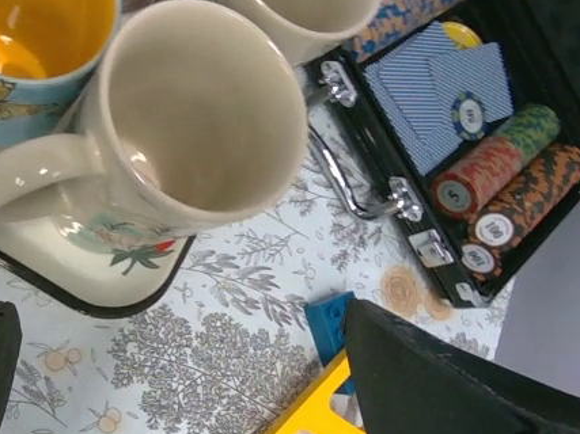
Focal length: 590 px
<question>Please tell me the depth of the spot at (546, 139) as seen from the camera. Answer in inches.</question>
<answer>approximately 21 in</answer>
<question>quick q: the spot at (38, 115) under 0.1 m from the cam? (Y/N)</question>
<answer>N</answer>
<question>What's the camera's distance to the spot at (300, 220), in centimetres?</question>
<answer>approximately 43 cm</answer>
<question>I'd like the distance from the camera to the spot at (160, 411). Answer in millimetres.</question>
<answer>approximately 339 mm</answer>
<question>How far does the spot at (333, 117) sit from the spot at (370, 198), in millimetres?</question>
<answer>approximately 68 mm</answer>
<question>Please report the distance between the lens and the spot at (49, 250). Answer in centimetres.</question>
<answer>approximately 31 cm</answer>
